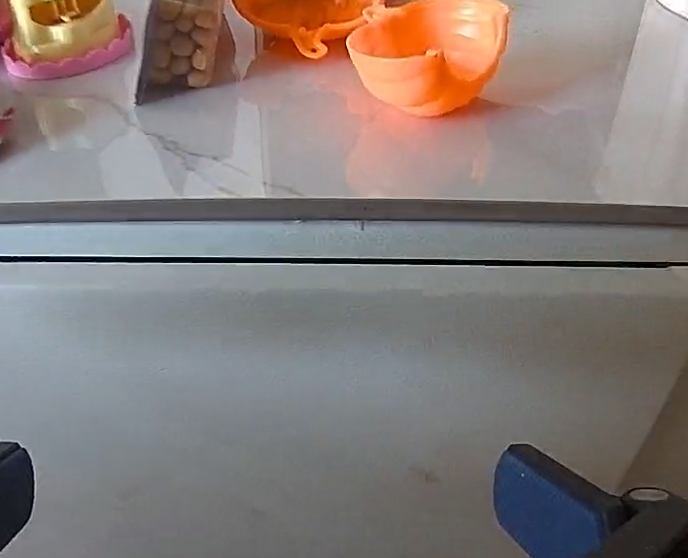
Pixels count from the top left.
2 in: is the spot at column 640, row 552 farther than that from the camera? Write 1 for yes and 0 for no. 1
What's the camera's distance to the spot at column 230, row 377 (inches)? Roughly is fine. 9 in
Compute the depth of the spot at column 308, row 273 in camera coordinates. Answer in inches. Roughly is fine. 8 in
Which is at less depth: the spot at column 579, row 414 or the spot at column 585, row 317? the spot at column 585, row 317
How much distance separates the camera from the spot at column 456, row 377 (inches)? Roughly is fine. 10 in
